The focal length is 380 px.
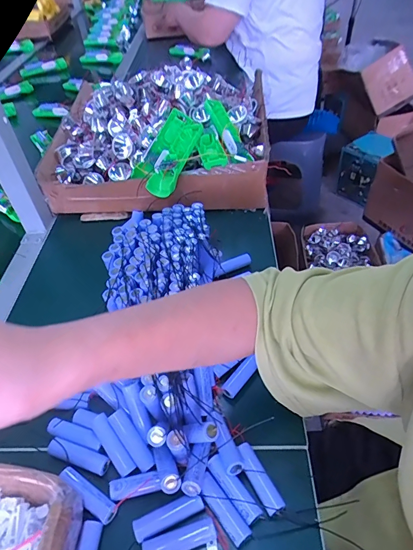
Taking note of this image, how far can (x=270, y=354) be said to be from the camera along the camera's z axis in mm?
327

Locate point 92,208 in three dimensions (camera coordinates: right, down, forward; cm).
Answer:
(-21.1, -12.3, 69.6)

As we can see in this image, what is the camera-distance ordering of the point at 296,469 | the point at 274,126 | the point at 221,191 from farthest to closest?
the point at 274,126
the point at 221,191
the point at 296,469

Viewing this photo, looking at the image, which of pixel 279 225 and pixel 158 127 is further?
pixel 279 225

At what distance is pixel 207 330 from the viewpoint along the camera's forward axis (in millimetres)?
280

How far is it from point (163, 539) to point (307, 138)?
4.227ft

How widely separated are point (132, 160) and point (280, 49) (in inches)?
27.11

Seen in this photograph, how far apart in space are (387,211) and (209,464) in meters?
1.13

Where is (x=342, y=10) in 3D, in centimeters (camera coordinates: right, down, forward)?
(77.0, -149.8, 212.4)

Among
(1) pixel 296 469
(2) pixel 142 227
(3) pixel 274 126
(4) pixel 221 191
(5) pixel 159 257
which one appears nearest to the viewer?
(1) pixel 296 469

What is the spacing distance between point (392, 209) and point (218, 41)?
0.75m

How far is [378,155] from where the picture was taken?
1579 mm

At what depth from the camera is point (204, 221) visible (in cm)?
56.0

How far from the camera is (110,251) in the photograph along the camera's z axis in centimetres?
53.6

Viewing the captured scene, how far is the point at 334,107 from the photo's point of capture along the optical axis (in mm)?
1801

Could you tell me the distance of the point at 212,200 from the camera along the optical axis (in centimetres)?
67.0

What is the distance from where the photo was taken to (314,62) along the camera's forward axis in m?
1.10

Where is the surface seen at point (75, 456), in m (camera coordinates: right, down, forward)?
(-0.135, 0.188, 0.388)

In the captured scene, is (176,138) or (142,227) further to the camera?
(176,138)

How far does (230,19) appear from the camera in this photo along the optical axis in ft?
3.48

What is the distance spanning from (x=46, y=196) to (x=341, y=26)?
8.209ft

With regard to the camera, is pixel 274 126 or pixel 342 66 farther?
pixel 342 66

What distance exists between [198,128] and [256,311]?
461 millimetres
